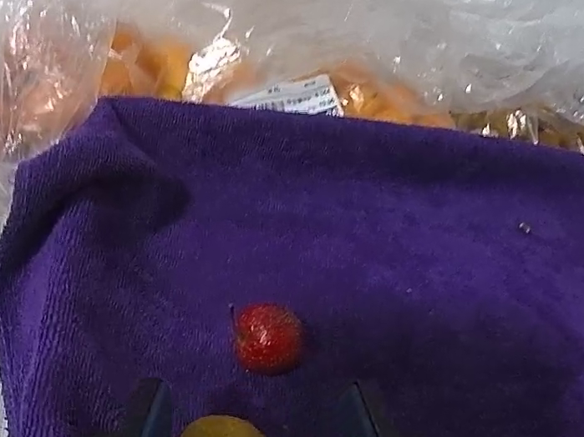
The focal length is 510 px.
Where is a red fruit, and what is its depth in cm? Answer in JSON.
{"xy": [268, 332], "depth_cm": 15.9}
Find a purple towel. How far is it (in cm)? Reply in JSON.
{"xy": [449, 268], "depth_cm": 21.9}
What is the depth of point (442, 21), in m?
0.26
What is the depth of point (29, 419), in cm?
11.3
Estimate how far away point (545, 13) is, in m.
0.26
